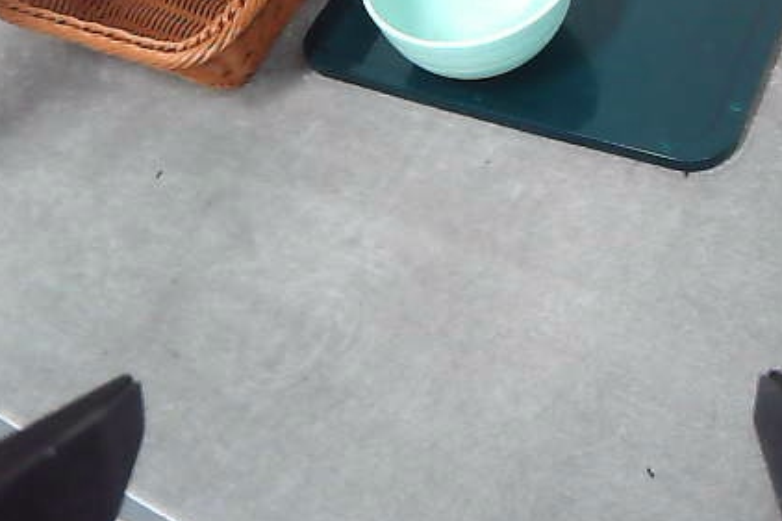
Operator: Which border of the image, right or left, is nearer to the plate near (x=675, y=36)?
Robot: Right.
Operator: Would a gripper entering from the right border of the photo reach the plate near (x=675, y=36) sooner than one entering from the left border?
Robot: Yes.
